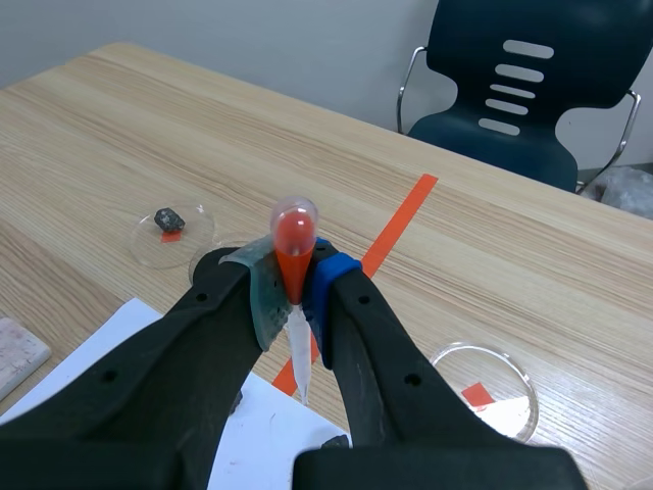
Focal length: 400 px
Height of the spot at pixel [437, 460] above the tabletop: 28 cm
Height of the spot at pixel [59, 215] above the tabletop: 0 cm
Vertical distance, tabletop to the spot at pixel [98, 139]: 0 cm
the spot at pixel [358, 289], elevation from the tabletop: 25 cm
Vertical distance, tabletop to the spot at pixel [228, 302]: 25 cm
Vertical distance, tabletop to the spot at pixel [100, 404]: 27 cm
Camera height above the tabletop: 33 cm
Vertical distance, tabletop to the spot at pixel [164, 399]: 26 cm
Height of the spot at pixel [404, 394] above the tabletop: 27 cm
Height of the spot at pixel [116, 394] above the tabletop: 27 cm
